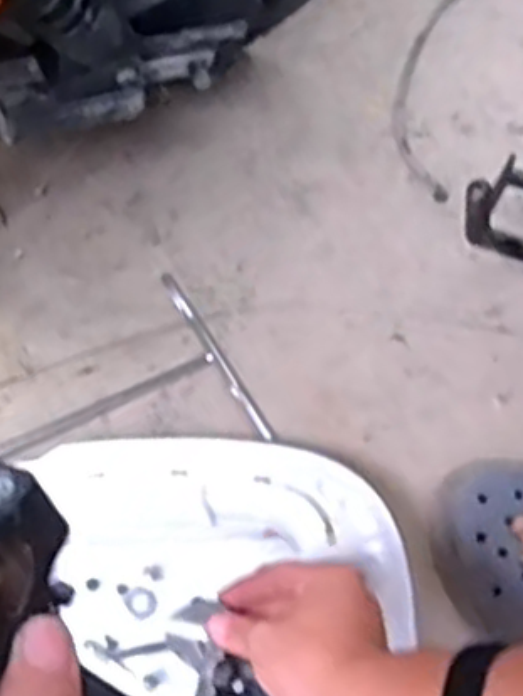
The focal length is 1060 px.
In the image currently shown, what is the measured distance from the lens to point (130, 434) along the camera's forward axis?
83.9 cm

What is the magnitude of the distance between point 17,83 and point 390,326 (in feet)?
1.144

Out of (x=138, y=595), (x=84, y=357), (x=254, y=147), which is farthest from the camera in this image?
(x=254, y=147)

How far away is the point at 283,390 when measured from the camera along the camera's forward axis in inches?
33.78

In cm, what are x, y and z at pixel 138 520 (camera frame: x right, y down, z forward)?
(-9.3, 13.1, 79.3)

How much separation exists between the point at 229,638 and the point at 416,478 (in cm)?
30.1

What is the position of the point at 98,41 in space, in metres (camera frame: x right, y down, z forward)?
(-0.104, -0.195, 0.698)

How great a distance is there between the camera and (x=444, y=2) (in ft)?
3.439

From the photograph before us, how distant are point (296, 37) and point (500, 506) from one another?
0.516 meters

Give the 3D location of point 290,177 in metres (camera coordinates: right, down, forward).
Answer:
(0.025, -0.149, 0.953)

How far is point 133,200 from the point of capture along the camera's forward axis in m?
0.945

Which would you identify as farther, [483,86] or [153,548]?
[483,86]

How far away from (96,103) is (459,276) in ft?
1.098

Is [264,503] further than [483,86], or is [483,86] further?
[483,86]

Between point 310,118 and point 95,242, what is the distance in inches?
9.01

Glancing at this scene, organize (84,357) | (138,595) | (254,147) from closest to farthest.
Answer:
(138,595), (84,357), (254,147)

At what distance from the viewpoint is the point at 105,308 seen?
897mm

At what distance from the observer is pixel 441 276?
0.905 metres

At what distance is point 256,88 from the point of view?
987 mm

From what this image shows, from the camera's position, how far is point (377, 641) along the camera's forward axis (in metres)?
0.529

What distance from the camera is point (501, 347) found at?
2.903 feet

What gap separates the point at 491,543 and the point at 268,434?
0.198 meters

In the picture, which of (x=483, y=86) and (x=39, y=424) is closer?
(x=39, y=424)
